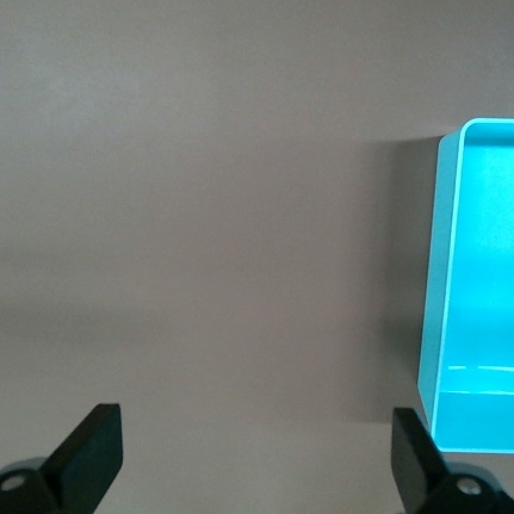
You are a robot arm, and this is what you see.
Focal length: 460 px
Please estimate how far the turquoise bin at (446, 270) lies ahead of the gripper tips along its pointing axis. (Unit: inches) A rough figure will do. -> Something like 10 inches.
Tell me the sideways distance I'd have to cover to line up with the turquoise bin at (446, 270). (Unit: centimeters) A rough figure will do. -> Roughly 15 centimeters right for the turquoise bin at (446, 270).
